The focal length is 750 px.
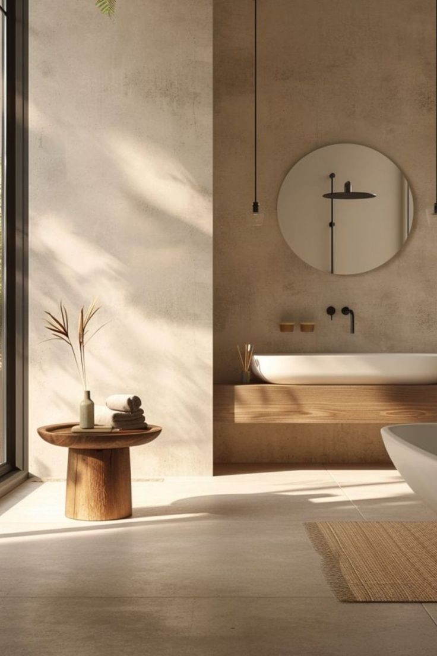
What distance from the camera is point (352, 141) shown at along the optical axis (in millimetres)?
5160

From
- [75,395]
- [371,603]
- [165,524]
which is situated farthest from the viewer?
[75,395]

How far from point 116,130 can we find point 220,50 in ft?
3.93

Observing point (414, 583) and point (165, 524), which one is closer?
point (414, 583)

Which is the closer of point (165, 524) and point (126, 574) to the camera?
point (126, 574)

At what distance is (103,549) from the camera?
2938mm

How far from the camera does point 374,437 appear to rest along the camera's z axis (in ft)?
16.7

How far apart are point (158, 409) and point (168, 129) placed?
5.44ft

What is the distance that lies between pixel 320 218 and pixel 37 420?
2283 mm

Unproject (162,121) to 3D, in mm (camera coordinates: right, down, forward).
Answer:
(-333, -1225, 4453)

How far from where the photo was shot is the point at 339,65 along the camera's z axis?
17.0ft

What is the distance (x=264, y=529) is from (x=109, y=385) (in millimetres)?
1533

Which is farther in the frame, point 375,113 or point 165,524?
point 375,113

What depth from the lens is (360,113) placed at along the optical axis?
516 cm

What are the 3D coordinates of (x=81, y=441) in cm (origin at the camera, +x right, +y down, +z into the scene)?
(-60, 49, 327)

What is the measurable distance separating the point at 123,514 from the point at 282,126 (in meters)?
2.94

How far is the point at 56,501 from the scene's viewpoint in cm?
386

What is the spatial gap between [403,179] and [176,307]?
1.89m

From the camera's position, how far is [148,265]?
4.44 metres

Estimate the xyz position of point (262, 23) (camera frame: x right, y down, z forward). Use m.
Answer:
(0.31, -2.10, 5.18)

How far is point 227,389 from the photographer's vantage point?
447 centimetres

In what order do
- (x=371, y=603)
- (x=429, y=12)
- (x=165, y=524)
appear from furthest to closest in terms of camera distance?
(x=429, y=12), (x=165, y=524), (x=371, y=603)

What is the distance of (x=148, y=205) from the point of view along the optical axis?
445cm
